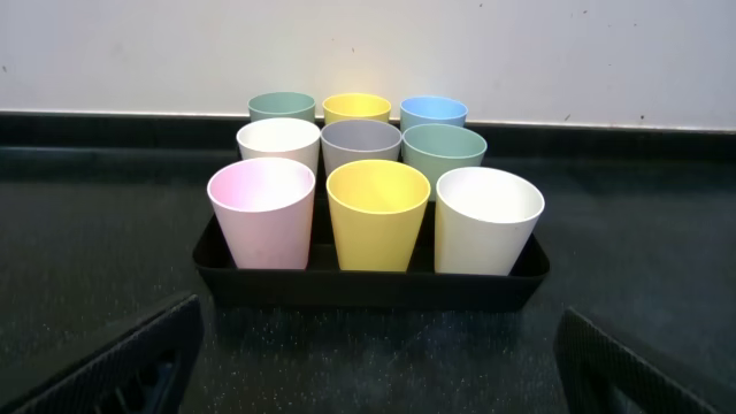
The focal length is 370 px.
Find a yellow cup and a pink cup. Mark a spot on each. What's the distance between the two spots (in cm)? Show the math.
Yellow cup: at (380, 189), depth ≈ 30.1 cm
Pink cup: at (261, 188), depth ≈ 29.4 cm
Gap in the image plane ≈ 9.4 cm
Depth gap = 30.1 − 29.4 = 0.7 cm
Distance = √(gap in the image plane² + depth gap²) = √(9.4² + 0.7²) = 9.4 cm
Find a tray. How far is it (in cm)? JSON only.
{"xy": [317, 286], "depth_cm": 27.0}
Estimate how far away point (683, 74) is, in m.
0.50
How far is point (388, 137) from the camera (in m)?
0.37
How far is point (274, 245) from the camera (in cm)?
25.7
